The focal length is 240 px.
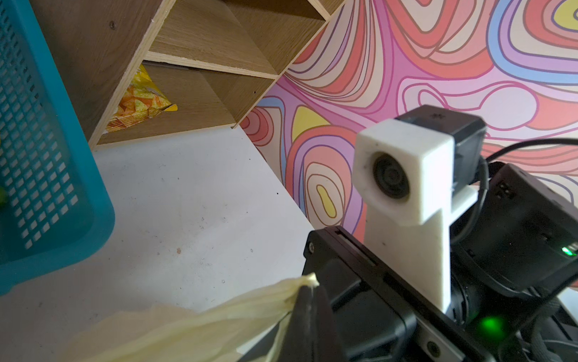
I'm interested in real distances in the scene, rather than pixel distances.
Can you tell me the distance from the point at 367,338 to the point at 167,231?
331 mm

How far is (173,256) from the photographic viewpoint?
34.6 centimetres

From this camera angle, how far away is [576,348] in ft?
0.527

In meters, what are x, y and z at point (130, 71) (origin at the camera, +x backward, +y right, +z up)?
(-0.258, -0.163, 0.107)

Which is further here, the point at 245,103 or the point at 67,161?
the point at 245,103

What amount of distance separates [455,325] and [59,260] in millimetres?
240

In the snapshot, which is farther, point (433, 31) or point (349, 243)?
point (433, 31)

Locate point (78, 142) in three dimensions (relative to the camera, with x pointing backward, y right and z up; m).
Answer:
(-0.229, -0.185, 0.033)

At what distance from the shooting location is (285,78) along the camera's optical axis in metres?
0.614

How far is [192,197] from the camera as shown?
41.6 cm

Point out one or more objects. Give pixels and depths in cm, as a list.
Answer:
- snack packet (139, 106): 37.9 cm

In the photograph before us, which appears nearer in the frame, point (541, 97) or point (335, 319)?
point (335, 319)

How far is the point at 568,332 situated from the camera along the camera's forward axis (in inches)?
6.61

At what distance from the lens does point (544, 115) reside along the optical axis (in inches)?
16.24

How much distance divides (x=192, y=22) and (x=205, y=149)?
21.4cm

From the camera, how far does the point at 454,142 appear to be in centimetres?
8.0

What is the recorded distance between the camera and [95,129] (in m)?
0.299

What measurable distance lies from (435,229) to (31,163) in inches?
13.15
